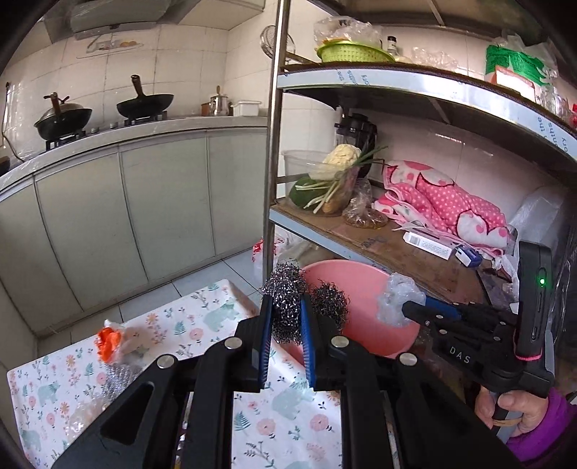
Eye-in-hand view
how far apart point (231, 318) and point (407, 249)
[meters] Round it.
approximately 0.40 m
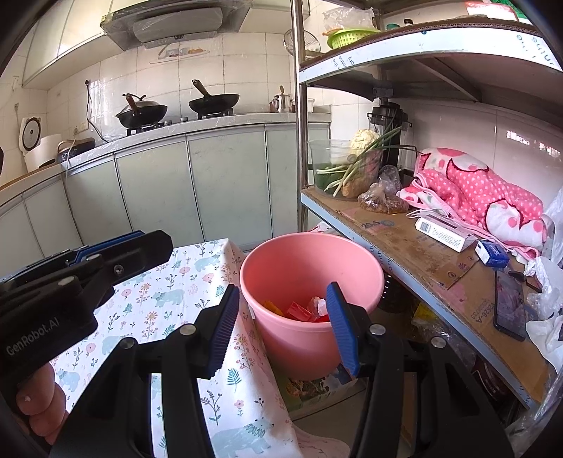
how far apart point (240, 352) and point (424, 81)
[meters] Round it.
approximately 0.85 m
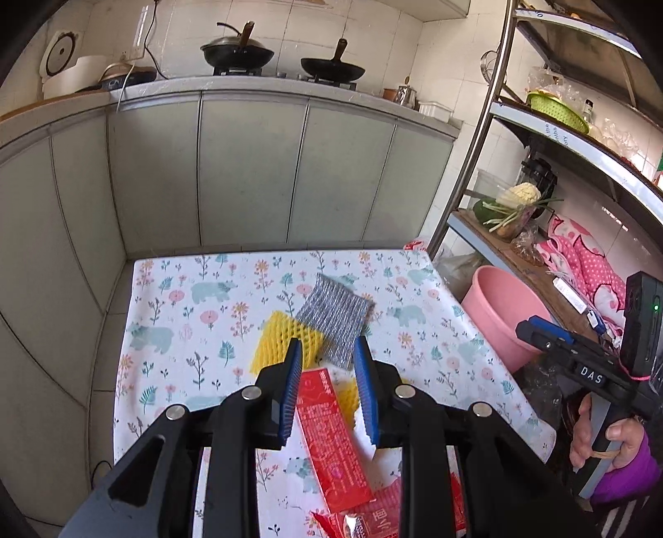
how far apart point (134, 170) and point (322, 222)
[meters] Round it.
approximately 0.86 m
